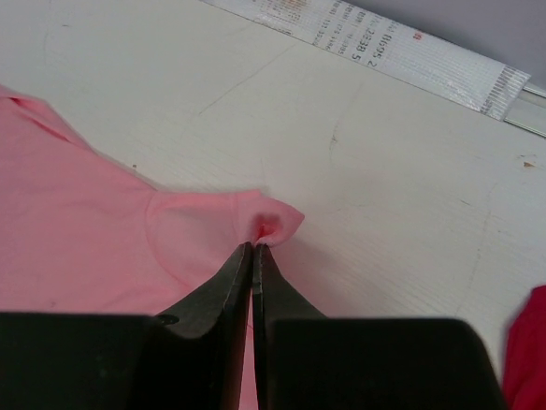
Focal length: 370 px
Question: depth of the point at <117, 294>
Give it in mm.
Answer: Depth: 295 mm.

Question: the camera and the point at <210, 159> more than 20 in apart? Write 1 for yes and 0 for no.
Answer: 0

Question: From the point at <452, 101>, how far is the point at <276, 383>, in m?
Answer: The distance is about 0.291 m.

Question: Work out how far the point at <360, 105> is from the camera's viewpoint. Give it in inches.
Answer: Somewhere near 11.3 in.

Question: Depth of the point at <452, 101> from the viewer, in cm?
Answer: 27.3 cm, roughly.

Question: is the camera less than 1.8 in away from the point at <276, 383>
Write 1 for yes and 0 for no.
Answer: 1

